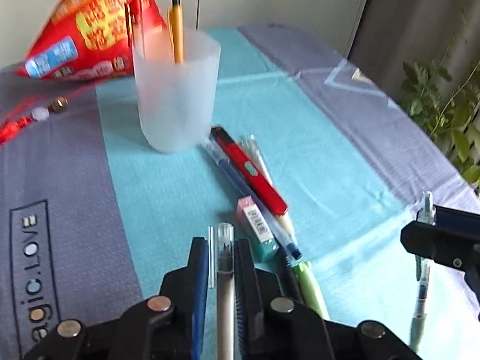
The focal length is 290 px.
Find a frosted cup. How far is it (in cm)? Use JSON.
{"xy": [174, 90], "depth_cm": 22.0}
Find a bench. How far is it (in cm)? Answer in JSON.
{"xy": [343, 128], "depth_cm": 32.6}
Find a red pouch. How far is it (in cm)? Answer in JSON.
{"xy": [98, 23], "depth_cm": 25.9}
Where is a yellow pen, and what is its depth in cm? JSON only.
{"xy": [176, 28], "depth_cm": 23.6}
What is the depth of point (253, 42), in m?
0.448
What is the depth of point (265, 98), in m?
0.343
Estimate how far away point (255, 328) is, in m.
0.071
